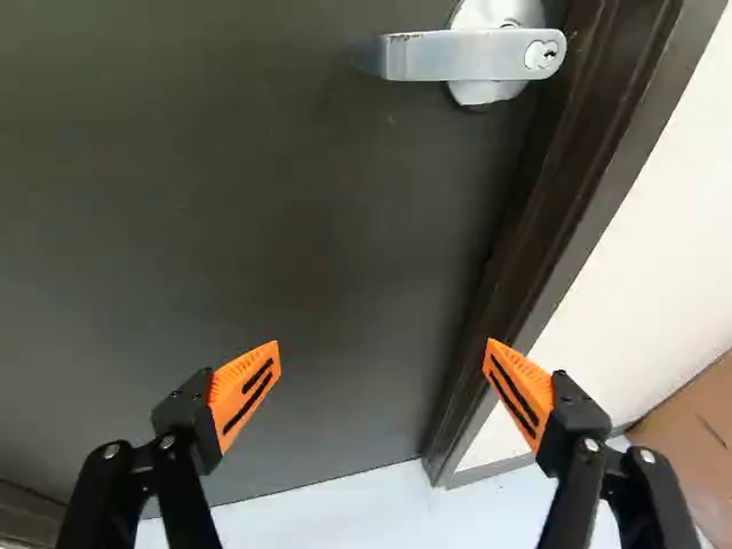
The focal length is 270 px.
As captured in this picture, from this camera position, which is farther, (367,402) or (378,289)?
(367,402)

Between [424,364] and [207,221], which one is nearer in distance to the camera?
[207,221]

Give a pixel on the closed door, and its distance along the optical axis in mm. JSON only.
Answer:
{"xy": [239, 216], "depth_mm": 257}

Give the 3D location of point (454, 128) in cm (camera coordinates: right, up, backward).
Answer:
(7.5, 14.8, -25.6)

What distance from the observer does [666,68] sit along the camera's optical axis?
0.566 ft

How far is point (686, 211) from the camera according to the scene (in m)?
0.300

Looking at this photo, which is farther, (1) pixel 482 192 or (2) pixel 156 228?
(1) pixel 482 192

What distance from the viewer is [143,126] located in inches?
7.86

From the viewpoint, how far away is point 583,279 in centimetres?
34.5

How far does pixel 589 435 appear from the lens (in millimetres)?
112

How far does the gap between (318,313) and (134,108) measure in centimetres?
25.7

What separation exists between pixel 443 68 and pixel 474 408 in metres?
0.499

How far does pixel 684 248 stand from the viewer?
347 mm

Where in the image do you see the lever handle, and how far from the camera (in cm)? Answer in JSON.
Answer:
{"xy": [453, 56], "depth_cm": 16.3}

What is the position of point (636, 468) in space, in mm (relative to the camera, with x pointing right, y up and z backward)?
(96, -67, -96)

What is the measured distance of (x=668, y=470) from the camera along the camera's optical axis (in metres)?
0.092

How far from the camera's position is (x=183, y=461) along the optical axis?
0.097 metres

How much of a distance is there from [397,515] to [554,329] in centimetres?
73.7

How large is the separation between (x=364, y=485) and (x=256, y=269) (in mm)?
836
